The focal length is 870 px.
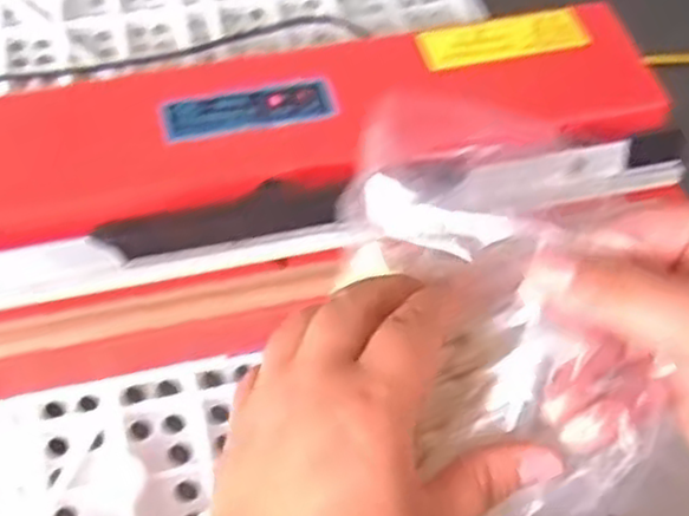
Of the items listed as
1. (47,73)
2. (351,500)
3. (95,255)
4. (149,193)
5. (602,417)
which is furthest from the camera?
(47,73)

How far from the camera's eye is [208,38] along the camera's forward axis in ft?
2.14

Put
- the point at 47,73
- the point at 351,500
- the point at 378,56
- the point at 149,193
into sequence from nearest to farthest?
the point at 351,500 → the point at 149,193 → the point at 378,56 → the point at 47,73

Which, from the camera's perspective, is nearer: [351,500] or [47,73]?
[351,500]

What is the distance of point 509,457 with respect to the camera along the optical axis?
279mm

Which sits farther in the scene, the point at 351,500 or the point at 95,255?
the point at 95,255

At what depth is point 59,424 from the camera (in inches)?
17.74

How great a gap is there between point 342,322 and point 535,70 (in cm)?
26.3

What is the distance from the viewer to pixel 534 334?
11.36 inches

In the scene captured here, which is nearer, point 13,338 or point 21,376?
point 13,338

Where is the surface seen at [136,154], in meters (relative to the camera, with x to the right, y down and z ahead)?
(-0.106, -0.053, 0.438)

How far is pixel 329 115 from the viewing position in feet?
1.50

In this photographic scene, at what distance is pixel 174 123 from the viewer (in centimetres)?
44.4

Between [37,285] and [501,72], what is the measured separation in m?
0.27

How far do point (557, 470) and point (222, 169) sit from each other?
0.24 meters

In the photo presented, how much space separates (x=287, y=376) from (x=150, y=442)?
20.1cm

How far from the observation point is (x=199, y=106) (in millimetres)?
452

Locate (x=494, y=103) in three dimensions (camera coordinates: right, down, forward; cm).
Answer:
(7.8, -8.1, 47.0)

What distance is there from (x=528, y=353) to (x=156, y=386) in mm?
247

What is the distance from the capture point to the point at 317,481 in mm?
249

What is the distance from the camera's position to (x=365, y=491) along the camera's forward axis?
248mm

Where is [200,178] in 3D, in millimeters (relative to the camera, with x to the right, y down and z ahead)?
(-73, -40, 439)

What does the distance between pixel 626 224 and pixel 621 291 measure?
30 mm
